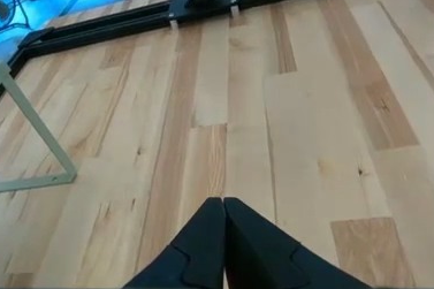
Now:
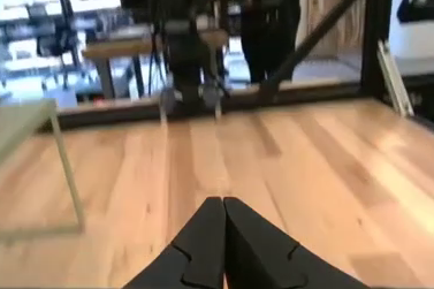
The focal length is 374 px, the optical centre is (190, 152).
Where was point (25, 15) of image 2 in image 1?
out of view
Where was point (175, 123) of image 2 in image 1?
[187, 28]
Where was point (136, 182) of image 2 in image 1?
[133, 115]
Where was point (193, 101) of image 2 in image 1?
[206, 1]
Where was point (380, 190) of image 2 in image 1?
[399, 122]
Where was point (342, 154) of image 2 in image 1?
[368, 66]
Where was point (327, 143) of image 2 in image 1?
[355, 48]
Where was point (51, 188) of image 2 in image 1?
[54, 124]
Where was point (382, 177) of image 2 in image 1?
[408, 102]
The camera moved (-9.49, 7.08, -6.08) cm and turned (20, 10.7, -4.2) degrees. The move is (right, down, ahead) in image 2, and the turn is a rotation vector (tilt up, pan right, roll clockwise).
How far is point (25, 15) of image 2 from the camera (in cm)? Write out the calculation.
In image 1: out of view, so can't triangulate
Estimated depth ~ 447.3 cm
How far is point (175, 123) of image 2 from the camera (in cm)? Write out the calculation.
In image 1: (187, 28)
Lens distortion: small
With the camera's turn undone = (187, 28) rotated by (-20, -10.7, 4.2) degrees = (122, 160)
Parallax in x = 122 - 175 = -53 px
Pixels from centre = 122 - 190 = -68 px
Depth = (focal length * move right - pixels from centre * move ahead) / parallax = (374 * (-9.49) - (-68) * (-6.08)) / (-53) = (-3549.26 - 413.44) / (-53) = -3962.7 / (-53) = 74.8 cm
